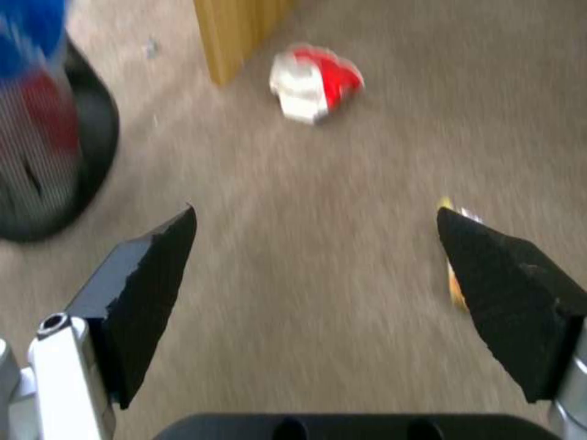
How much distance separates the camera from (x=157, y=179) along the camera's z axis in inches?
17.79

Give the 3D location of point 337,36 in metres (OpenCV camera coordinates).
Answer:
(0.084, -0.278, 0.593)

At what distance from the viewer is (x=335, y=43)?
0.58 metres

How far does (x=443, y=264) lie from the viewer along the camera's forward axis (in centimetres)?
36.9

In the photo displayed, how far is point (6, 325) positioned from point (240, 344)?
0.30 m

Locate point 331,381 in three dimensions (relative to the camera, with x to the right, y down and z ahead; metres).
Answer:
(0.040, 0.132, 0.320)

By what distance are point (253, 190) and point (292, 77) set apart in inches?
6.25

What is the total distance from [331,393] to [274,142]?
29.0cm

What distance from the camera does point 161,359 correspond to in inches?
13.43

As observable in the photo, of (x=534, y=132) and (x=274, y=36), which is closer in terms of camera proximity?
(x=534, y=132)

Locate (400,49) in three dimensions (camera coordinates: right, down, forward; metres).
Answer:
(0.201, -0.245, 0.562)

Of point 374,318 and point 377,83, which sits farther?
point 377,83

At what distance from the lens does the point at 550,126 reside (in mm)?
455

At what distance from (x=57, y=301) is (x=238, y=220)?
0.25m

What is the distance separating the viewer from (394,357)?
0.33 m

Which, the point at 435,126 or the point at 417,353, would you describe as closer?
the point at 417,353

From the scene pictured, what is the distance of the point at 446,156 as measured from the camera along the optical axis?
442mm

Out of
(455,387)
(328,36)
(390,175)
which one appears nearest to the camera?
(455,387)

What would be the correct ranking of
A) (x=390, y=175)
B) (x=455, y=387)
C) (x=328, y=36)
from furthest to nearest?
(x=328, y=36)
(x=390, y=175)
(x=455, y=387)

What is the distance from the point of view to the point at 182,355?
34.2 centimetres

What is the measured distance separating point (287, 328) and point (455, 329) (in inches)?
7.57

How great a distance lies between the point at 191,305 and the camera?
1.203 feet

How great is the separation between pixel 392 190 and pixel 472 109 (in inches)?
7.70
